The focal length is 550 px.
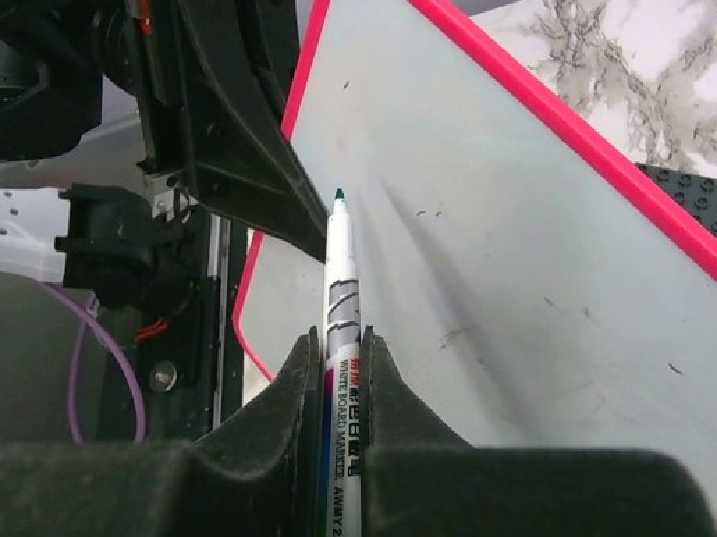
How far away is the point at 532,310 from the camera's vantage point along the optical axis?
18.7 centimetres

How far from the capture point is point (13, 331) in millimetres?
633

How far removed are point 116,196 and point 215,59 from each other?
0.940 ft

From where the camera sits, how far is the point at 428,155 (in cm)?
18.6

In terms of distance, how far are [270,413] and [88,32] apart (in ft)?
0.86

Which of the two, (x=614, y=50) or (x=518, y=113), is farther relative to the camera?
(x=614, y=50)

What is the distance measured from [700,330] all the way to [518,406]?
8.1cm

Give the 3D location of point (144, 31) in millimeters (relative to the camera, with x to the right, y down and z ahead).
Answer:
(-85, -94, 218)

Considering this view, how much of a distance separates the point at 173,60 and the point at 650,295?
196mm

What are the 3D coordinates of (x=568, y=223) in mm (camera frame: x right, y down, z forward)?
(61, -13, 158)

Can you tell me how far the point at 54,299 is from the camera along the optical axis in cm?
63.0

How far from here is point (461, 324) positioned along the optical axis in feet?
0.71

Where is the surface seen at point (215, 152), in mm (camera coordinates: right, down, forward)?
(-65, -52, 248)

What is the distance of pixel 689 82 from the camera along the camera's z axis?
457 millimetres

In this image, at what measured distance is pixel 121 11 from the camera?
0.27 metres

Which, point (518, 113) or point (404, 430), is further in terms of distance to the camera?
point (518, 113)

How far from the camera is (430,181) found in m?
0.19

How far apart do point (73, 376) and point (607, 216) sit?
569 mm

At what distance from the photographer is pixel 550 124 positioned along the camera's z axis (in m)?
0.15

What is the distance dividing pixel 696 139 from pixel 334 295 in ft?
1.38

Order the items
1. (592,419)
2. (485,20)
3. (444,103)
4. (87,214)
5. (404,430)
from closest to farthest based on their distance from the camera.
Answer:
1. (404,430)
2. (444,103)
3. (592,419)
4. (87,214)
5. (485,20)

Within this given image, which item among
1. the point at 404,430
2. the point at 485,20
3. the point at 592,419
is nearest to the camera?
the point at 404,430

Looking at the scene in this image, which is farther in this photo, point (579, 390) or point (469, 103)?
point (579, 390)
